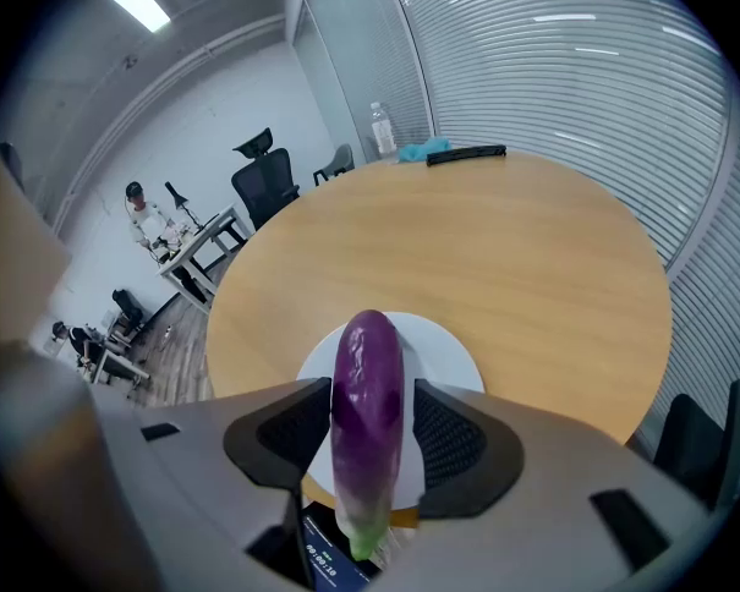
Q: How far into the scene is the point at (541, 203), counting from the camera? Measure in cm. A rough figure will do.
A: 22 cm.
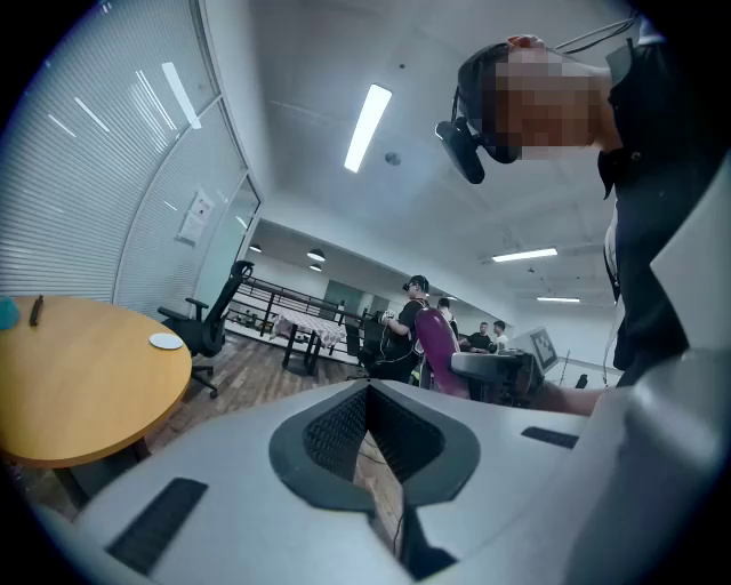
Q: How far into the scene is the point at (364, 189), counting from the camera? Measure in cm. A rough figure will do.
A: 276 cm.
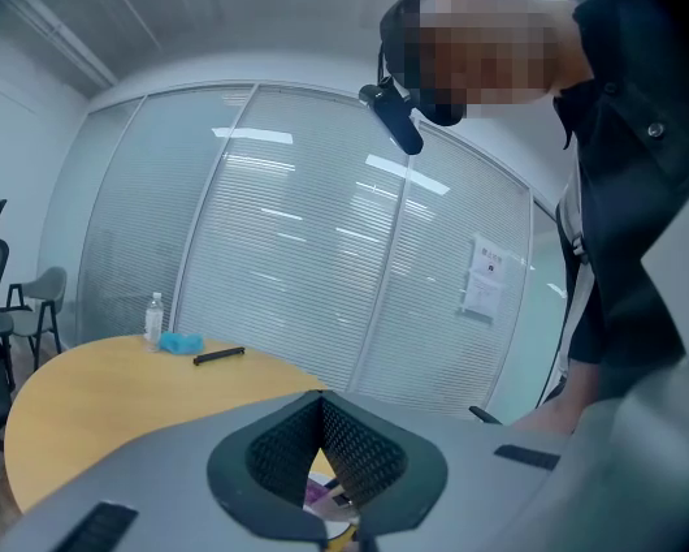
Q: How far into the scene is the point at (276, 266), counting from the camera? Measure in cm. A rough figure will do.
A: 96 cm.
